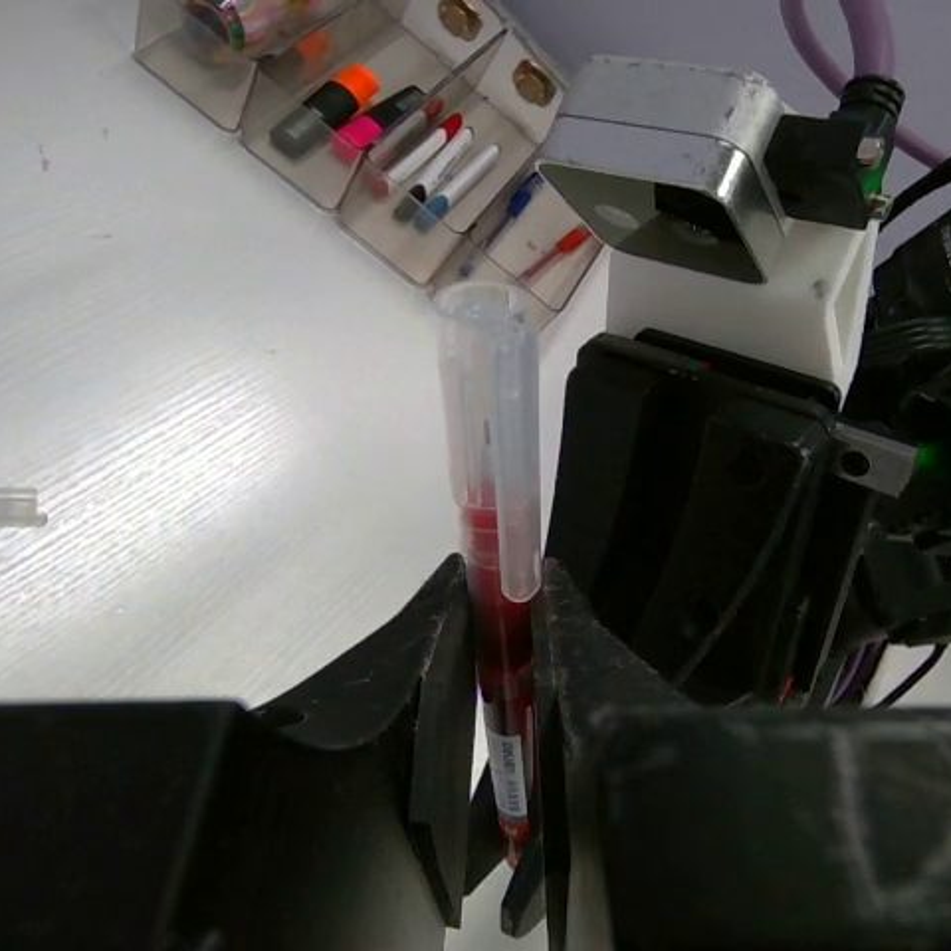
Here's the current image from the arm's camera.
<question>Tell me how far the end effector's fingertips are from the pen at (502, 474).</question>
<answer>0.060 m</answer>
